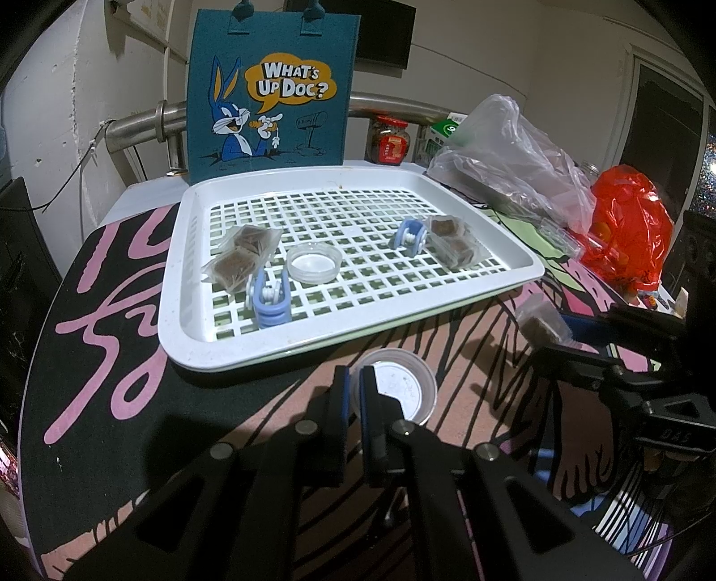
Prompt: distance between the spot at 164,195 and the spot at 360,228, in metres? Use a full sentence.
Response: The estimated distance from the spot at 360,228 to the spot at 164,195 is 0.311 meters.

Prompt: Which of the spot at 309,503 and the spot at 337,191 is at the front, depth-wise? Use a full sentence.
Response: The spot at 309,503 and the spot at 337,191 differ in depth, and the closer of them is the spot at 309,503.

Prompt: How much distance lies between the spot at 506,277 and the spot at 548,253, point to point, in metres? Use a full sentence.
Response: Between the spot at 506,277 and the spot at 548,253, the distance is 0.217 meters.

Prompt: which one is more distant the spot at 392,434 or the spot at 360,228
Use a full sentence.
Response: Out of the spot at 392,434 and the spot at 360,228, the one further from the camera is the spot at 360,228.

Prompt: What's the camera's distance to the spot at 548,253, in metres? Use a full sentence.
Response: From the viewpoint of this photo, the spot at 548,253 is 0.322 meters away.

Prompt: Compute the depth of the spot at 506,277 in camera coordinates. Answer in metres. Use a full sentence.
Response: The distance between the lens and the spot at 506,277 is 0.190 meters.

